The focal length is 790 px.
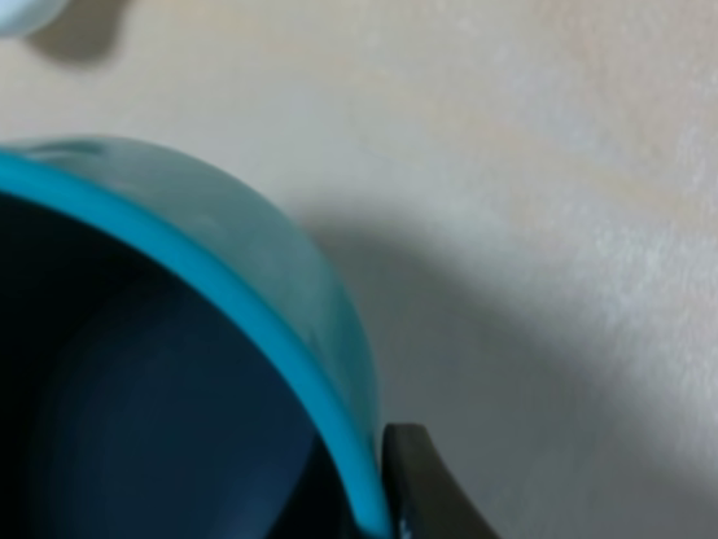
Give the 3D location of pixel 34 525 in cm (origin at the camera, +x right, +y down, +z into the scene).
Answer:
(-6.2, 4.9, 14.9)

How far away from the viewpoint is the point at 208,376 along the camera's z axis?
153 mm

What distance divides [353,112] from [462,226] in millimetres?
37

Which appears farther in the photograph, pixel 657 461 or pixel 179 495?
pixel 657 461

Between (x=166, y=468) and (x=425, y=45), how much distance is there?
0.107 meters

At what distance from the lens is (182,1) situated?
0.613ft

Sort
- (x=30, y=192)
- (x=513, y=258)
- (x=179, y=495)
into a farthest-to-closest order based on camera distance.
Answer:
1. (x=513, y=258)
2. (x=179, y=495)
3. (x=30, y=192)

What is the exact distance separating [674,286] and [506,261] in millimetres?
38

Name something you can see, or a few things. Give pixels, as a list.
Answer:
- pan wall [252,268]

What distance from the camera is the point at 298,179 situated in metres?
0.192

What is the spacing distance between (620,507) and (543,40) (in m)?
0.115

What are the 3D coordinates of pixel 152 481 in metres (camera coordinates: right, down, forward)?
(-0.040, 0.041, 0.152)

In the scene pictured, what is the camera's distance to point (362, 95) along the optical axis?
0.185 meters

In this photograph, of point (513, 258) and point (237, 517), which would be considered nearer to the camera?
point (237, 517)

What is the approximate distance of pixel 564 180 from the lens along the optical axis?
0.182 metres

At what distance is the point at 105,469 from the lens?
152 mm

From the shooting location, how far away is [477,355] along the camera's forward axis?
0.197 meters

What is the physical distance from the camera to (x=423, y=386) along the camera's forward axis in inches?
7.91
